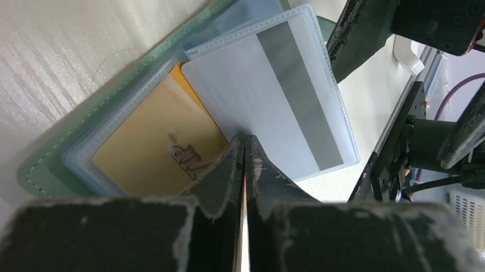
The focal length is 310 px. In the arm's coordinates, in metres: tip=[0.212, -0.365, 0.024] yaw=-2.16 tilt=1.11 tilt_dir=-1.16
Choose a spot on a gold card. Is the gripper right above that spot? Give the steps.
Gold card: at (167, 143)
Spot straight below the gripper: (221, 138)
Gap right in the image ≈ -0.042 m
Gap up in the image ≈ 0.005 m
Image right, in the arm's axes = (cos(yaw), sin(yaw)) = (cos(-2.16), sin(-2.16)) = (-0.556, -0.831)
Image up, in the arm's axes = (-sin(yaw), cos(yaw)) = (0.831, -0.556)
Move = gap right · image right + gap up · image up = -0.042 · (-0.556, -0.831) + 0.005 · (0.831, -0.556) = (0.028, 0.032) m
New position = tip + move = (0.212, -0.365) + (0.028, 0.032) = (0.240, -0.333) m
Distance to move = √(0.028² + 0.032²) = 0.043 m
Lined up (within 0.02 m)? 0.043 ≥ 0.02, so no
